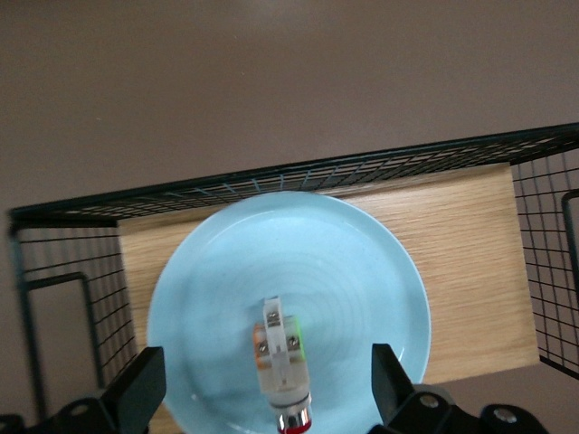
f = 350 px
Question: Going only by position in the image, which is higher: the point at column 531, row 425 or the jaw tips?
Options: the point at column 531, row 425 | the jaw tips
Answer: the jaw tips

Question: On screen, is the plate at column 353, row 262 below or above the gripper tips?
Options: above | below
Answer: above

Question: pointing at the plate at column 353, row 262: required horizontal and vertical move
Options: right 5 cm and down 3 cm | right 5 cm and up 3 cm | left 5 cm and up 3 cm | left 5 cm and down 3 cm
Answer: right 5 cm and up 3 cm

